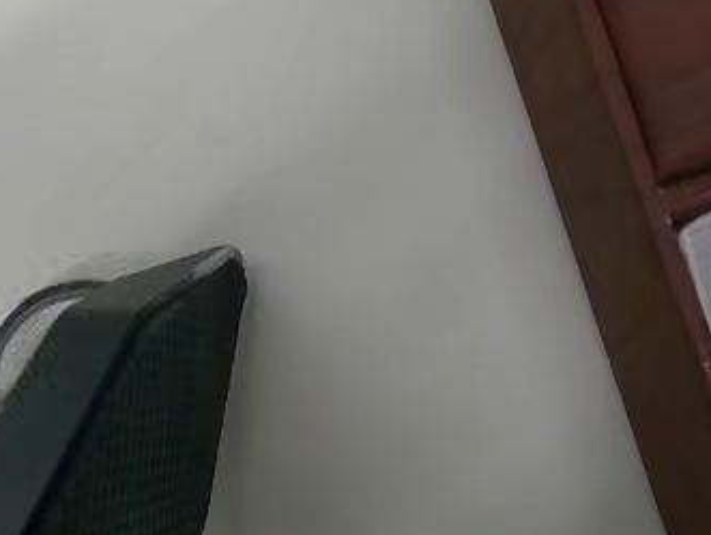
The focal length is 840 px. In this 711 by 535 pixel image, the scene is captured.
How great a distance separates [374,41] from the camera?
0.112 m

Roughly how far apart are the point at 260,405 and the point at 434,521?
0.025 m

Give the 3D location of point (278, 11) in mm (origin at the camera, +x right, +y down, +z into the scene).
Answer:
(-10, -34, 113)

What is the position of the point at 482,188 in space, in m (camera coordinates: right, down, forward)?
(0.017, -0.010, 0.109)

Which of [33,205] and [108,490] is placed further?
[33,205]

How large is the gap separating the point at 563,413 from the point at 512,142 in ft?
0.117

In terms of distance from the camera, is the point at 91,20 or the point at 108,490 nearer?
the point at 108,490

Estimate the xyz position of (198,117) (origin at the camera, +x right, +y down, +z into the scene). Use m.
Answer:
(-0.020, -0.019, 0.111)

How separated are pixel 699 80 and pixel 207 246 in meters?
0.062

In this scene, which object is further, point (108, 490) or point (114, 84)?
point (114, 84)

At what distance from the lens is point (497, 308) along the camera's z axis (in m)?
0.106

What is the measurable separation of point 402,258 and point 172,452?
0.127 ft

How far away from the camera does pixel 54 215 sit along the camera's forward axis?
0.359 ft

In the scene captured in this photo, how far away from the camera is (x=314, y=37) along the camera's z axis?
11.2cm

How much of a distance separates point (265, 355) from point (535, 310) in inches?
1.34

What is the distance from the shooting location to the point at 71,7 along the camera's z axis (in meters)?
0.113

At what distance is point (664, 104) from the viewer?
0.289 ft

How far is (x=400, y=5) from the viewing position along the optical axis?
113mm

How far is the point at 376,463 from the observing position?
10.3 cm

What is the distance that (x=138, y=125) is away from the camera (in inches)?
4.37

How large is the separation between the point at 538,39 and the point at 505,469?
52 mm
